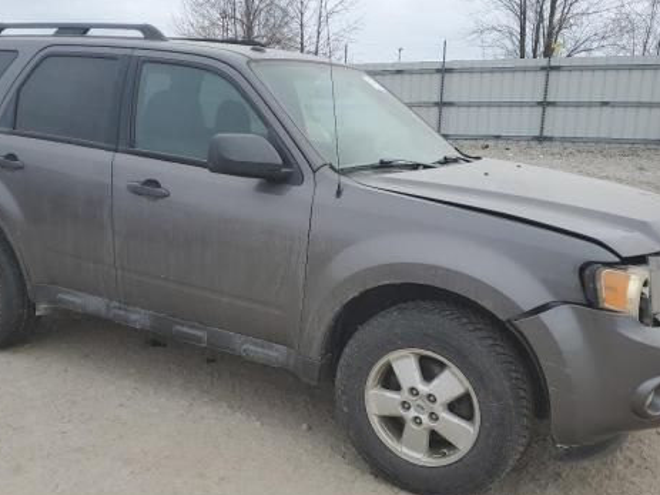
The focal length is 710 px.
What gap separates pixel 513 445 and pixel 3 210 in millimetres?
3000

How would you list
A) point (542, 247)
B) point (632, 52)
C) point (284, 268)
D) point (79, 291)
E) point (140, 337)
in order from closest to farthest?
point (542, 247) → point (284, 268) → point (79, 291) → point (140, 337) → point (632, 52)

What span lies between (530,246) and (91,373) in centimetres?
267

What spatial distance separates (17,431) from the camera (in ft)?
11.0

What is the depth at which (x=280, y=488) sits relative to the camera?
299cm

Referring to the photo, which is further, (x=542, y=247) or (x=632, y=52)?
(x=632, y=52)

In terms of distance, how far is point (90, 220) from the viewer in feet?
12.1

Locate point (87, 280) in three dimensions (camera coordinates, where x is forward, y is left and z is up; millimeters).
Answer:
(3800, 1310, -177)

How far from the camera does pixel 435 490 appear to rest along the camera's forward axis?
114 inches

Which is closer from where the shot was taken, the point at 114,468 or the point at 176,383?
the point at 114,468

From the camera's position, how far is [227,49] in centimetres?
359

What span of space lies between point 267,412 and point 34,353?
5.37 ft

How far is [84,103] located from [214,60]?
2.81 feet

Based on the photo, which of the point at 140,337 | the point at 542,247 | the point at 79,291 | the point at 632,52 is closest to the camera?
the point at 542,247

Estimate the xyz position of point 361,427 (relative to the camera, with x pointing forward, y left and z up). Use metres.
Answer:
(3.03, -0.13, -0.77)

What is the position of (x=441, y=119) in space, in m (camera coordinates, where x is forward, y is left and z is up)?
(18.66, -2.89, 3.33)

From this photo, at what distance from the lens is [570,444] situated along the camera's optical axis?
2.72 metres

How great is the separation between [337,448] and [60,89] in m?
2.47

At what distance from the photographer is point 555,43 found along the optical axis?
918 inches

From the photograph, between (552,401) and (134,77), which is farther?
(134,77)

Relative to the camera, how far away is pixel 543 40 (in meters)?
23.9

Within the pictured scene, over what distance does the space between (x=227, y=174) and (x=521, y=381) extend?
1535mm

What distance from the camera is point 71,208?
12.2 ft
